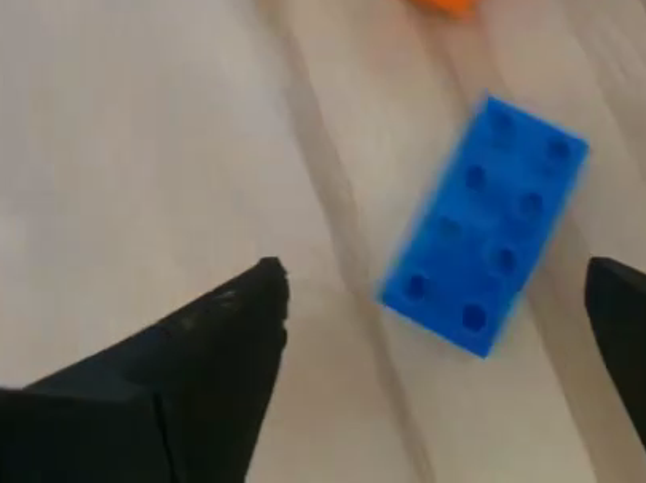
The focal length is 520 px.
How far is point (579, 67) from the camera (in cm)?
16.4
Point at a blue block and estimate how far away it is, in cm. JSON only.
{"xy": [487, 222], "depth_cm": 13.5}
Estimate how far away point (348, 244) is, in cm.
15.9
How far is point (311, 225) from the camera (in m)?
0.161
